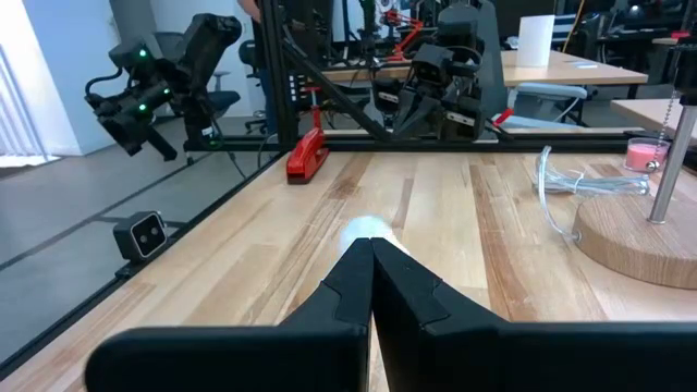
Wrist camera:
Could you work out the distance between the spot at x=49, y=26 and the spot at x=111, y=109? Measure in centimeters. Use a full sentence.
A straight line from the spot at x=49, y=26 to the spot at x=111, y=109 would be 373.5 centimeters long.
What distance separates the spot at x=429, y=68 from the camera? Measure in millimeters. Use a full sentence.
The distance from the camera to the spot at x=429, y=68 is 499 millimeters.
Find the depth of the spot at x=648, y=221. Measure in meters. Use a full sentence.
From the lens, the spot at x=648, y=221 is about 0.366 meters away.
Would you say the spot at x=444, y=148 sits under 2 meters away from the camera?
yes
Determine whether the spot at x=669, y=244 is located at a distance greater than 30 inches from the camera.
no
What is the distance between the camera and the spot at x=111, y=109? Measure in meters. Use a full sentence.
Looking through the camera, the spot at x=111, y=109 is about 0.597 meters away.
